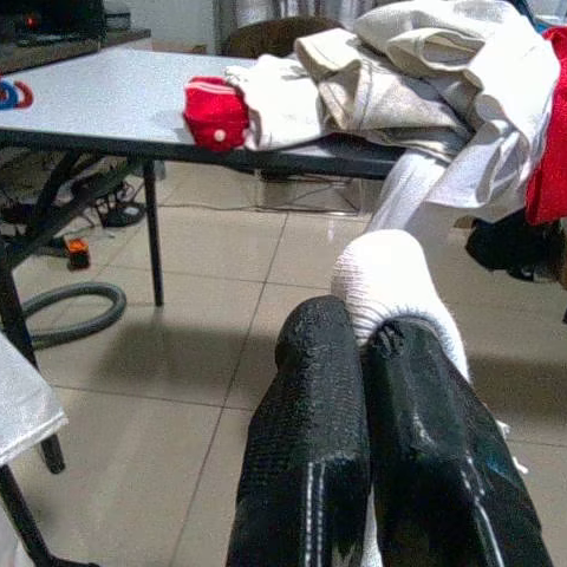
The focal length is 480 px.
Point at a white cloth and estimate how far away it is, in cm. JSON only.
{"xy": [287, 115], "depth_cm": 50.4}
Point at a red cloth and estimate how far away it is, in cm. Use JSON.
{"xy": [214, 109], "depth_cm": 50.3}
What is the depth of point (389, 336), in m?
0.08
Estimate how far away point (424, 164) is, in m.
0.48
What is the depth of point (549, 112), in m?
0.48
